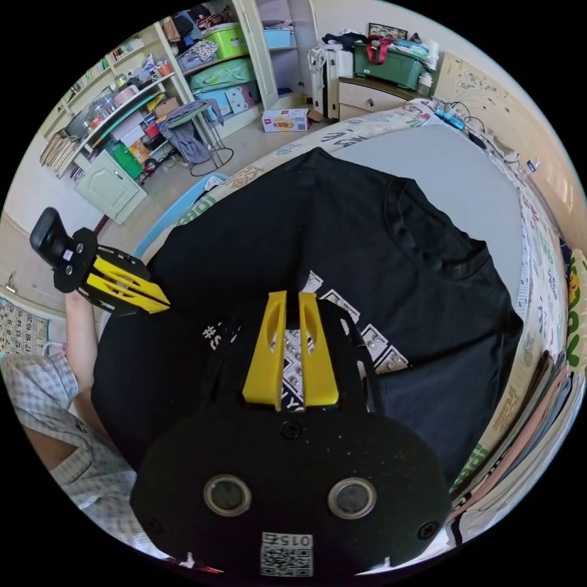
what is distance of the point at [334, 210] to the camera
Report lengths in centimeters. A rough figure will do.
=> Around 24 cm
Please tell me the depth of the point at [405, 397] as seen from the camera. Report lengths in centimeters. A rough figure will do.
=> Around 16 cm
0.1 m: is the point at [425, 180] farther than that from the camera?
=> Yes
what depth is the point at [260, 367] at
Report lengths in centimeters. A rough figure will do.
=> Around 7 cm
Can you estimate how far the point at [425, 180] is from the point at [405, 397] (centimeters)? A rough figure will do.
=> Around 40 cm
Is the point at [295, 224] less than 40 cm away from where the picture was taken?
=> Yes
